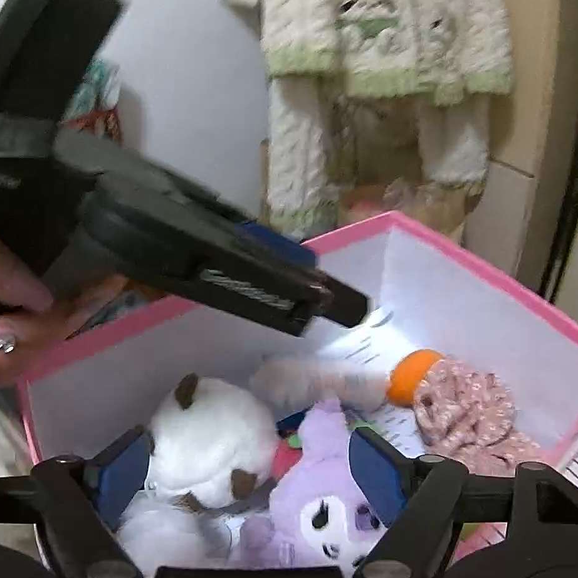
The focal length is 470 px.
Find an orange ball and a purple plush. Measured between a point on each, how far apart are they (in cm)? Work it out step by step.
Orange ball: at (410, 378), depth: about 30.8 cm
Purple plush: at (316, 501), depth: about 20.6 cm
Gap in the image plane: about 9.3 cm
Depth gap = 30.8 - 20.6 = 10.2 cm
Total distance = sqrt(gap in the image plane^2 + depth gap^2) = sqrt(9.3^2 + 10.2^2) = 13.8 cm
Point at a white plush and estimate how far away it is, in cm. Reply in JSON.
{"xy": [210, 444], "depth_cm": 24.6}
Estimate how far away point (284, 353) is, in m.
0.357
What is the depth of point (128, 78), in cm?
114.6
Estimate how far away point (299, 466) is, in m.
0.218
